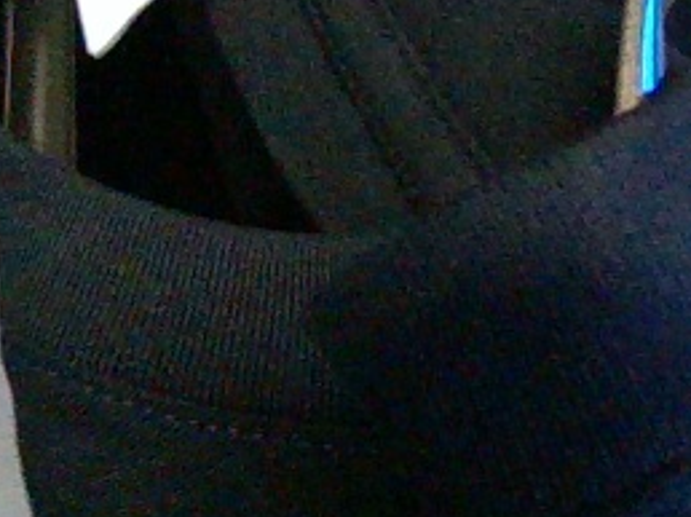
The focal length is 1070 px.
[request] Tell me the distance between the camera and pixel column 344, row 73. Answer in cm.
[reply] 10.4 cm
[request] Pixel column 119, row 504 — depth in cm?
[reply] 10.2 cm
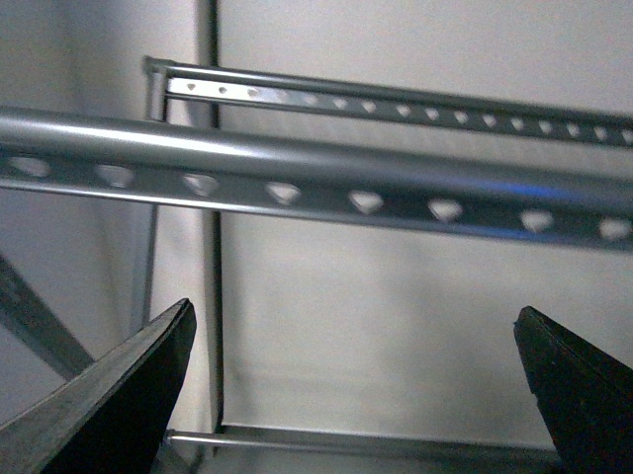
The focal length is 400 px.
[request] Tell me the distance between the camera and the rail at column 326, row 173. Answer in cm.
[reply] 24.8 cm
[request] Pixel column 231, row 173 — depth in cm?
[reply] 25.2 cm
